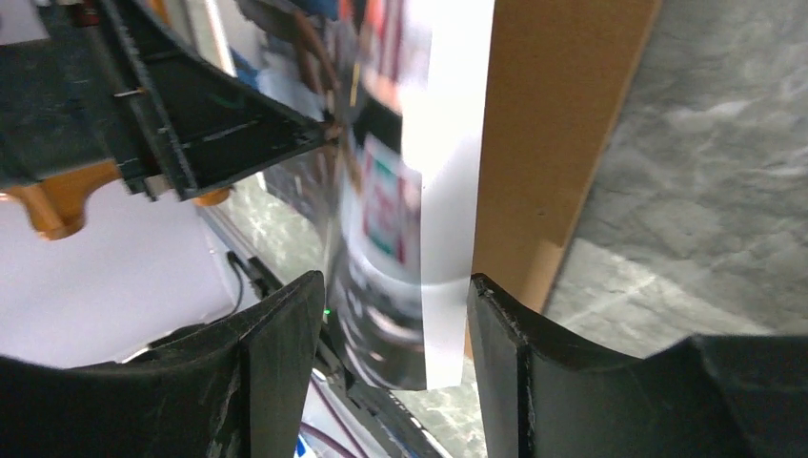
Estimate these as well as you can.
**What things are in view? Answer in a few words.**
Black gripper fingers, a glossy object with a white strip, a brown panel, a black and orange device, cables, a grey mottled surface

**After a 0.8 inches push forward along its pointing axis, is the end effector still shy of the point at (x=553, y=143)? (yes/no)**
yes

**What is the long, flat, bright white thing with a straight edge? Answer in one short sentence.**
It is a white strip along the edge of a glossy, dark object.

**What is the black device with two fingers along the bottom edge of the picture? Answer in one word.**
Gripper

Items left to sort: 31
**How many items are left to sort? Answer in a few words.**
31 items

